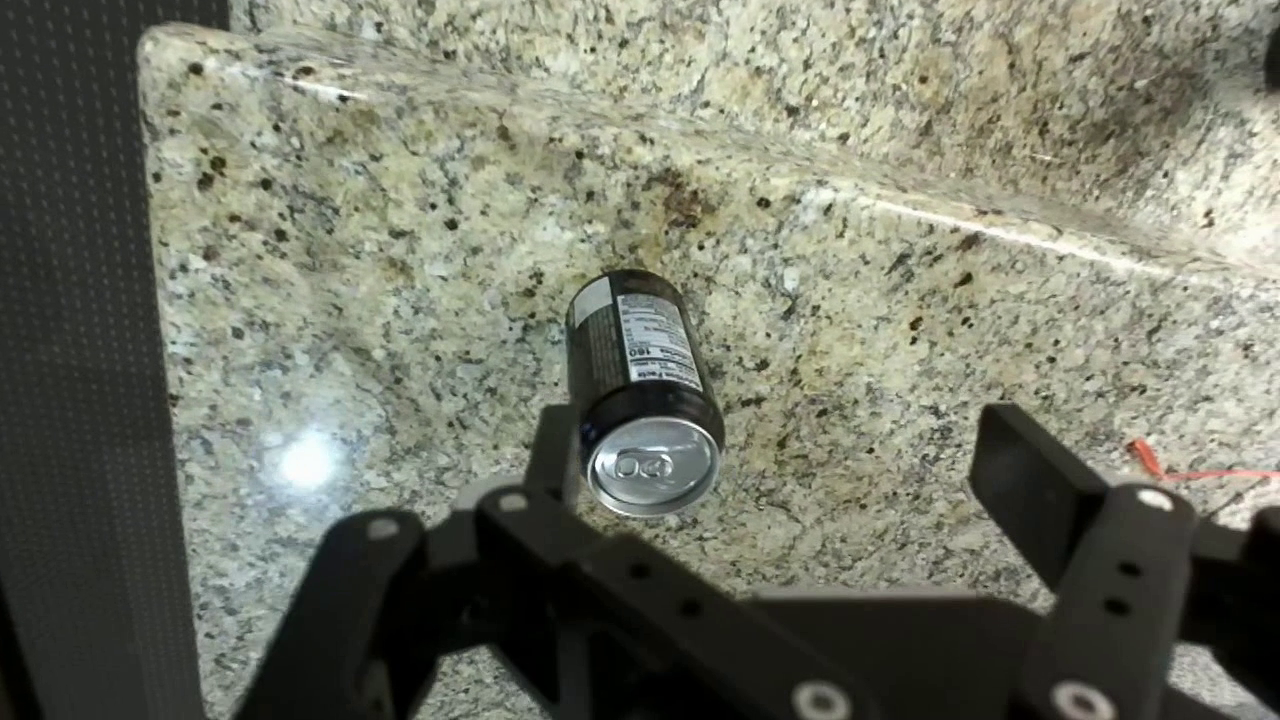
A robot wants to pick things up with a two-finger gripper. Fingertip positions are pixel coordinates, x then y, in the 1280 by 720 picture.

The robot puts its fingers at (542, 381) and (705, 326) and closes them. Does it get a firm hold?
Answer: No

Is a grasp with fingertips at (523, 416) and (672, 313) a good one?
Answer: No

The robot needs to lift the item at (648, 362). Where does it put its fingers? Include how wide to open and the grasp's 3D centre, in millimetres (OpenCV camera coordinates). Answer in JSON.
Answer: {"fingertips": [[563, 433], [738, 395]], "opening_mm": 80, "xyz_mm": [3, 24, 325]}

